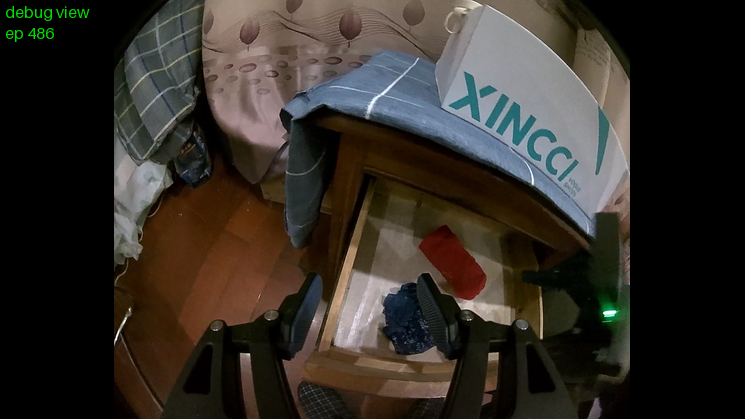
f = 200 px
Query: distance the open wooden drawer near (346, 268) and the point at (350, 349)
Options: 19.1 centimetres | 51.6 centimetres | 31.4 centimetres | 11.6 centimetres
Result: 11.6 centimetres
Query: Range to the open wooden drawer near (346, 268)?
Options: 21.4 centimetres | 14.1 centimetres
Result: 21.4 centimetres
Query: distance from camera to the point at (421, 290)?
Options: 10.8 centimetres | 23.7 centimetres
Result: 10.8 centimetres
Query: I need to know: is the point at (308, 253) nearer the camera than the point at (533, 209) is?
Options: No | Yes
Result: No
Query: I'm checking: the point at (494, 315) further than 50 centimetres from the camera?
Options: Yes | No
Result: No
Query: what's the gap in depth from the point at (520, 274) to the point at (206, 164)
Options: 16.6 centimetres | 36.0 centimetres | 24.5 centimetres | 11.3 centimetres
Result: 24.5 centimetres
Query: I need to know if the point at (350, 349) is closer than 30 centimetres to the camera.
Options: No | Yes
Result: Yes
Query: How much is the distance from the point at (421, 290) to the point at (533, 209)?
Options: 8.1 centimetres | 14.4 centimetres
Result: 14.4 centimetres
